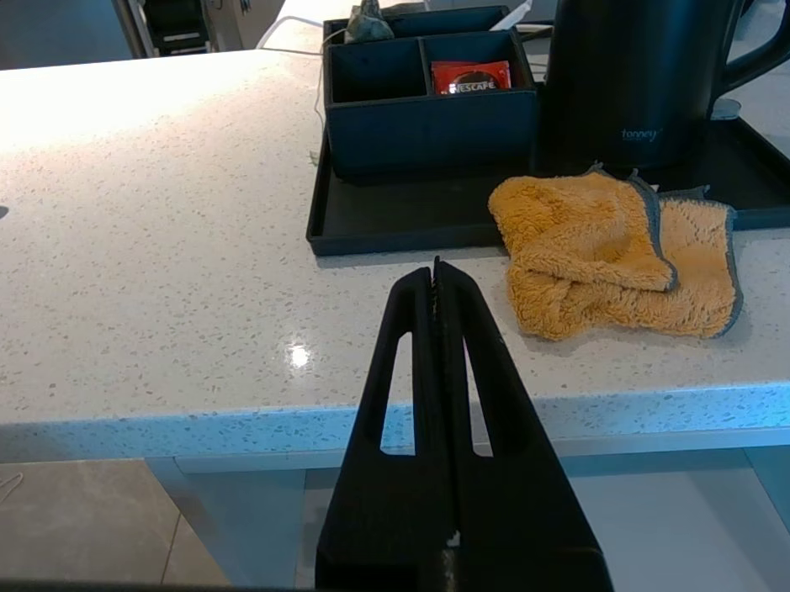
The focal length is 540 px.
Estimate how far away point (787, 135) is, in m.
0.429
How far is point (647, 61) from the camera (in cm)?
36.4
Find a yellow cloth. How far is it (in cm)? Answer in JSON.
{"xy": [610, 252], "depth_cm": 31.5}
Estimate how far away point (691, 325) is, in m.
0.292
